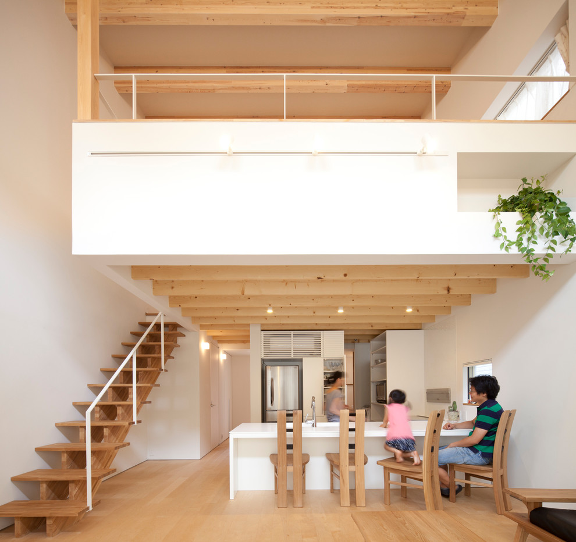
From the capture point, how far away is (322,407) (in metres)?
9.30

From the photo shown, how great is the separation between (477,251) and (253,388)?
19.7 ft

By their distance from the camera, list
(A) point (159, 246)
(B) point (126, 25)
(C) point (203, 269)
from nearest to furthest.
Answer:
(A) point (159, 246) → (C) point (203, 269) → (B) point (126, 25)

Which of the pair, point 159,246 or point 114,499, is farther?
point 114,499

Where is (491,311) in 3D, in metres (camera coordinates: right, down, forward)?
(2.46, 0.49, 6.13)

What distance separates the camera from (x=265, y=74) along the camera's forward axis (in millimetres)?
4062

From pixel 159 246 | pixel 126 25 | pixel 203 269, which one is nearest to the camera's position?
pixel 159 246

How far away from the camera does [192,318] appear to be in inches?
315

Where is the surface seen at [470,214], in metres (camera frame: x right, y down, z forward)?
(1.53, -0.48, 4.25)

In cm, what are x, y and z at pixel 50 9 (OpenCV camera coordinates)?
(-270, -298, 576)

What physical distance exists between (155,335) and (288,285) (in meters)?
2.85

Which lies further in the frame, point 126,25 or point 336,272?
point 126,25

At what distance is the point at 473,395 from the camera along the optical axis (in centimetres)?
514

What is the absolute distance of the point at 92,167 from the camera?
14.0ft

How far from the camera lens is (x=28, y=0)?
5.27 metres

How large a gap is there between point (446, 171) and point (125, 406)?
15.2ft

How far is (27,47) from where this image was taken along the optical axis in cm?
521

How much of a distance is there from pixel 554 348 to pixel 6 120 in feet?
18.1

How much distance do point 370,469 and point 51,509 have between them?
3.39 meters

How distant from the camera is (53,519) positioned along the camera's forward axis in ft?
13.8

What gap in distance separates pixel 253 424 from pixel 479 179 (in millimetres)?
4059

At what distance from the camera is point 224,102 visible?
8641mm

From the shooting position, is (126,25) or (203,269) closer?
(203,269)
